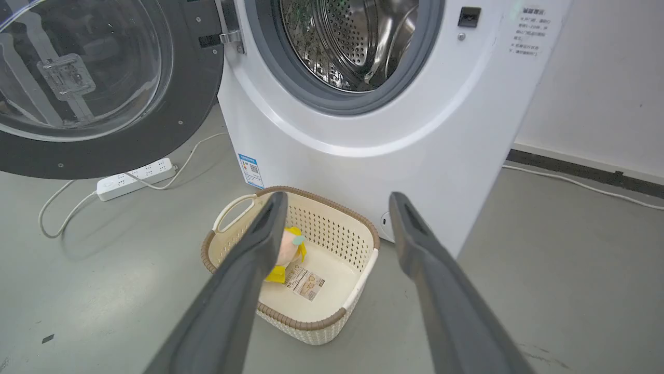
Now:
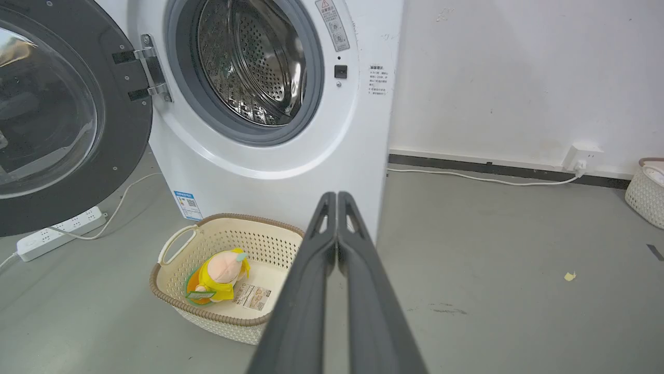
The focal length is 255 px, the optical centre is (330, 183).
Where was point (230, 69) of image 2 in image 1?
[310, 25]
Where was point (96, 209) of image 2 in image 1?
[167, 160]
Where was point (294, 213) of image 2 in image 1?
[364, 200]
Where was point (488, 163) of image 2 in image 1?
[618, 173]
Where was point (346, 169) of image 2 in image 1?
[444, 157]
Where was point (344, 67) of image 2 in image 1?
[476, 11]
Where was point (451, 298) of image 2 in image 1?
[547, 342]
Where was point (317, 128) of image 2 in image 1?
[414, 97]
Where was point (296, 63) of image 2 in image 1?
[388, 19]
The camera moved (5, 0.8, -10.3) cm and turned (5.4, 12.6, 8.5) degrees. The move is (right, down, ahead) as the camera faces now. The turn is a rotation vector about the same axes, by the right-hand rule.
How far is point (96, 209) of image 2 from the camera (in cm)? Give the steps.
In image 1: (167, 160)
Lens distortion: too large to triangulate
Depth by eye: about 85.9 cm
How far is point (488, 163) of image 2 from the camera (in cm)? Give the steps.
In image 1: (618, 173)
Lens distortion: too large to triangulate
Depth by eye: about 100.2 cm
